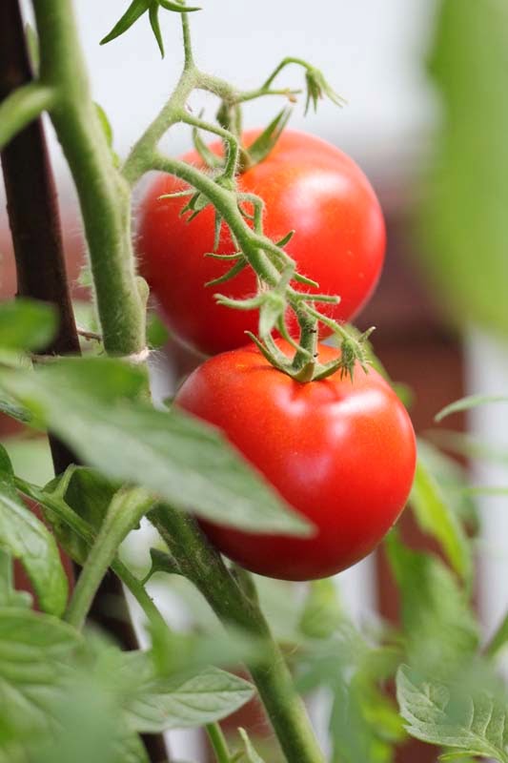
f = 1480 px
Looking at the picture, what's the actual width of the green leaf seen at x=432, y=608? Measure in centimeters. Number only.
2.6
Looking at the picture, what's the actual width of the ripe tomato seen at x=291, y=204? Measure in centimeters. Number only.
7.4
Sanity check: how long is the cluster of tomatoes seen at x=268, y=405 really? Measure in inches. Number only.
5.0
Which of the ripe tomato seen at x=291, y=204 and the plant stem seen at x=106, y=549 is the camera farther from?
ripe tomato
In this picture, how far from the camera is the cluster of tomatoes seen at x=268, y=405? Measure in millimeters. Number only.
404
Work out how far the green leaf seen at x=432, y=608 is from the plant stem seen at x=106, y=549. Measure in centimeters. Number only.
22.5
